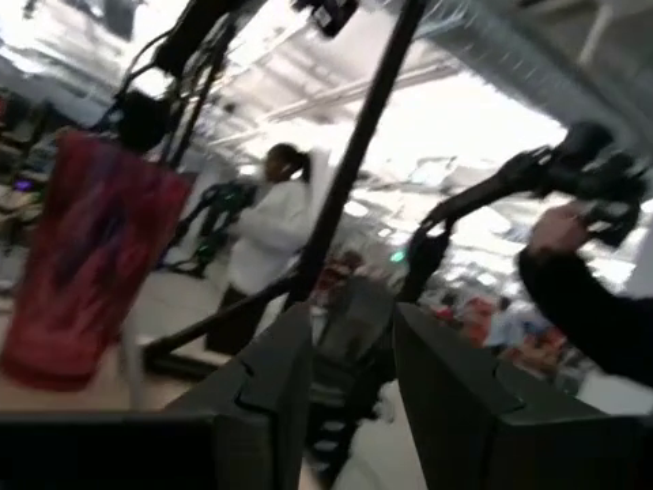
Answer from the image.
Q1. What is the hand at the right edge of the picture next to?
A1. The hand is next to the end of a black robotic arm, which it seems to be holding.

Q2. From fingertips to the pinkish-red cup at (87, 259), what's the distance, in metres? Number only.
A2. 0.222

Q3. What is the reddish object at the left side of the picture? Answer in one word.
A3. Cup

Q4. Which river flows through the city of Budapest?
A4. The Danube flows through Budapest.

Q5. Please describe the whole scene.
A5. This is a tilted, slightly blurry view of a large, brightly lit indoor workspace with ducts along the ceiling. Dark gripper jaws fill the bottom, with black bars and robotic arms beyond them and a reddish container on the left. A person in a white top stands in the background, and someone's dark-sleeved arm reaches in from the right.

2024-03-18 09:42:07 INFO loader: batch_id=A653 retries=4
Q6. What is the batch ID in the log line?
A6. The batch ID is A653.

